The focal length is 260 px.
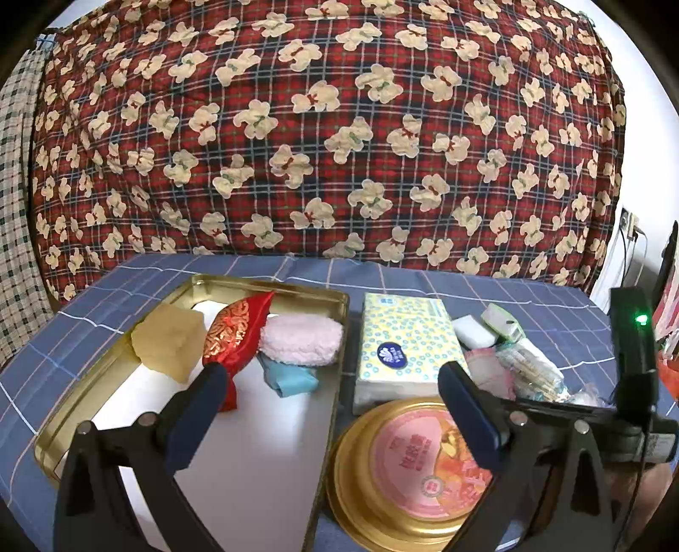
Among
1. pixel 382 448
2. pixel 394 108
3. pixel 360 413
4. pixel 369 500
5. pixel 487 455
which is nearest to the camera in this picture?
pixel 487 455

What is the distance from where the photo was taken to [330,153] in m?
0.380

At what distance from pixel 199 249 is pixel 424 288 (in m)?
0.448

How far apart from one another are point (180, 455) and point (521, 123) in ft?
2.080

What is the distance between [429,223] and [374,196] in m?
0.121

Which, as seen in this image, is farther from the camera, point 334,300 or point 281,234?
point 281,234

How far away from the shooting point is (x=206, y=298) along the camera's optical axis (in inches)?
12.14

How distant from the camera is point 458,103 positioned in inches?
12.82

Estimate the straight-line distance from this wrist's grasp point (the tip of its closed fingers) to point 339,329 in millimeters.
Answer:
90

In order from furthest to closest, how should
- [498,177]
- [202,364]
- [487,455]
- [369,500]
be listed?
[498,177] → [202,364] → [369,500] → [487,455]

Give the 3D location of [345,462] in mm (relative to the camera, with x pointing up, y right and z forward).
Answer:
(-94, 7, 120)

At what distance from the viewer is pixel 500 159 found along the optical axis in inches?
14.79

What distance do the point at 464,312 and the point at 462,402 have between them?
0.322 meters

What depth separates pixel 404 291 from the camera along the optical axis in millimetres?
406

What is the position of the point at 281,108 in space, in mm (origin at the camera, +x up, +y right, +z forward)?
(290, -81, 335)

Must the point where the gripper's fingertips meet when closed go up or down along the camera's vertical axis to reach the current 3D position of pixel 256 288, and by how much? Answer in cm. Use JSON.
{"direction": "up", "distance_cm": 3.8}

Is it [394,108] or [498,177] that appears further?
[498,177]

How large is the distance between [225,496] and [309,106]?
0.478 metres

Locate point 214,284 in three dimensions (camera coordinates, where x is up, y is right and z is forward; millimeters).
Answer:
(7, -147, 300)

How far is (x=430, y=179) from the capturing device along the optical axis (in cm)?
40.5

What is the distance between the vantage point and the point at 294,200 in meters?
0.423

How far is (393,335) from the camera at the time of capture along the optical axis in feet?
0.706

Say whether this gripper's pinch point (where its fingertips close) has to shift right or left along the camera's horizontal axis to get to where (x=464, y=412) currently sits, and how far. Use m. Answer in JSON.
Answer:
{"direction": "right", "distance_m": 0.050}

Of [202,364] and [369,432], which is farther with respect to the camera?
[202,364]

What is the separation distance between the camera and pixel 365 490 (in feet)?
0.328

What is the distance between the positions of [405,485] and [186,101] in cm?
56.7

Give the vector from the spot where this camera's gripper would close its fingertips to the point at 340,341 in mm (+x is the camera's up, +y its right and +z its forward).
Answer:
(-7, 7, 80)
